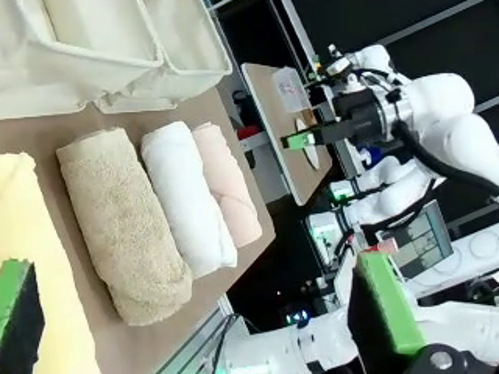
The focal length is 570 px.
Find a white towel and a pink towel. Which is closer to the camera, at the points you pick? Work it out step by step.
White towel: at (170, 158), depth ≈ 77.6 cm
Pink towel: at (237, 198), depth ≈ 95.3 cm
Comparison: 77.6 < 95.3
Closer: white towel
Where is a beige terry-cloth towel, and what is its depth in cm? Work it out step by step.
Location: (139, 264)
Opposite edges: (83, 137), (164, 318)
Apparent span = sqrt((164 - 83)^2 + (318 - 137)^2) = 198 px
Real span ≈ 20.5 cm
Depth = focal length * real span / apparent span = 570 * 20.5 / 198 = 59.0 cm
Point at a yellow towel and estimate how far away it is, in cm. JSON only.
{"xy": [5, 220], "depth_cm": 41.6}
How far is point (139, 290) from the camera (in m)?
0.555
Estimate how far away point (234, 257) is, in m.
0.781
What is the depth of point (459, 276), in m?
3.968
